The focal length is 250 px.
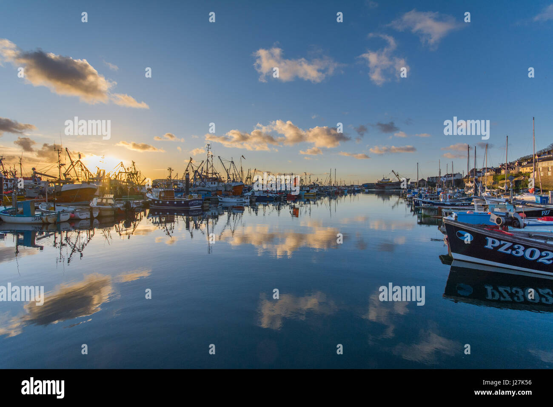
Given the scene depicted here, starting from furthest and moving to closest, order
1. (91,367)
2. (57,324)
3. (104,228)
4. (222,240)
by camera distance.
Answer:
1. (104,228)
2. (222,240)
3. (57,324)
4. (91,367)

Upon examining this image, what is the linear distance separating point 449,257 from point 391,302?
8656 mm

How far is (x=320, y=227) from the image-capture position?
27422 millimetres

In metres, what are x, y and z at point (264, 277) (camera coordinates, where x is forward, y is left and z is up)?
(11.48, 0.54, -3.42)

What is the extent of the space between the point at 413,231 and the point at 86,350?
26002 mm

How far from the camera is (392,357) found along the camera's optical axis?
5961 mm

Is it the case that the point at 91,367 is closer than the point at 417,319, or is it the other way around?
the point at 91,367

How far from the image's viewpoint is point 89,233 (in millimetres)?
23578

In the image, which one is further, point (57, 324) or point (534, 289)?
point (534, 289)

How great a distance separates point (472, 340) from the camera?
22.1 ft

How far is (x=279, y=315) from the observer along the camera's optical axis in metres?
7.95

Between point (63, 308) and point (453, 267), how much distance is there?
17215mm

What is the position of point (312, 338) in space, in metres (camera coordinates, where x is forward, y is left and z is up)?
(6.71, -0.96, -3.64)

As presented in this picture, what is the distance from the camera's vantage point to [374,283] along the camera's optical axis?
10891 millimetres

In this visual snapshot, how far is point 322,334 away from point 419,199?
53330 millimetres

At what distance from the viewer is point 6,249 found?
16906 mm

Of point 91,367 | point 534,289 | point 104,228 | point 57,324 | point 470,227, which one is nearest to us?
point 91,367

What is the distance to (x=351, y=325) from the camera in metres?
7.39

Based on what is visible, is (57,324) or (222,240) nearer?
(57,324)

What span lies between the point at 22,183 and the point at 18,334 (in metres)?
98.0

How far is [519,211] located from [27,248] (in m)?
35.9

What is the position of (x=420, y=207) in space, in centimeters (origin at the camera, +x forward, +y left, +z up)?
(5434, -3131, -79)

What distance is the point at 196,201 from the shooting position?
4878 cm
